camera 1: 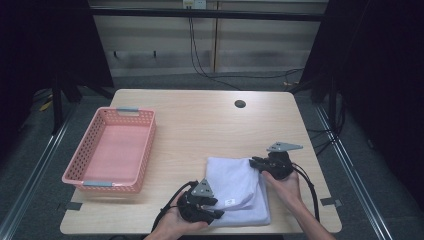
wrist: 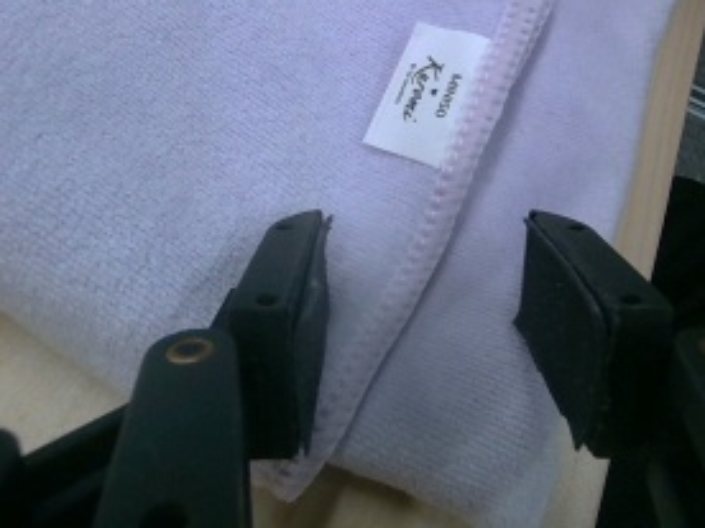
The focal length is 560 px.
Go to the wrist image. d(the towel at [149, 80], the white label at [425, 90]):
6 centimeters
